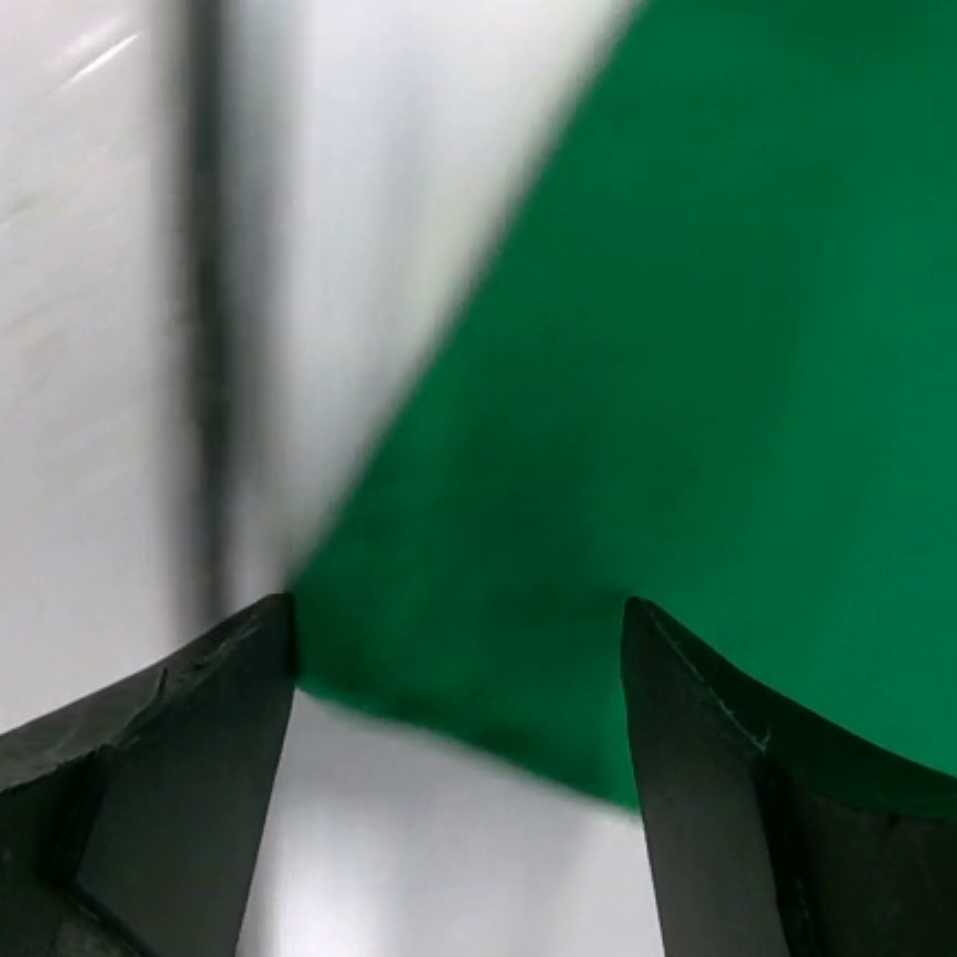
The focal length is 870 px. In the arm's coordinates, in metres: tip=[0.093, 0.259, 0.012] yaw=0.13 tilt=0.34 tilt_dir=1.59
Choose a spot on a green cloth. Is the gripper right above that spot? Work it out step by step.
Green cloth: pixel (807, 368)
Going straight down, the gripper lands at: (456, 610)
Error right in the image ~ 0.053 m
Error up in the image ~ 0.044 m
Image right, in the arm's axes = (cos(yaw), sin(yaw)) = (cos(0.13), sin(0.13)) = (0.992, 0.130)
Image up, in the arm's axes = (-sin(yaw), cos(yaw)) = (-0.130, 0.992)
Move = error right * image right + error up * image up = 0.053 * (0.992, 0.130) + 0.044 * (-0.130, 0.992) = (0.047, 0.051) m
Goal = tip + move = (0.093, 0.259) + (0.047, 0.051) = (0.140, 0.310) m
Length of the move = sqrt(0.047**2 + 0.051**2) = 0.069 m
Lined up (within 0.02 m)? 0.069 >= 0.02, so no
